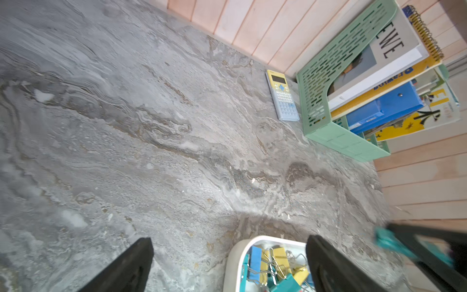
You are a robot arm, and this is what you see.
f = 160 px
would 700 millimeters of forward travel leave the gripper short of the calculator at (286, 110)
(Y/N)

N

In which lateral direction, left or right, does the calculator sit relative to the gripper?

right

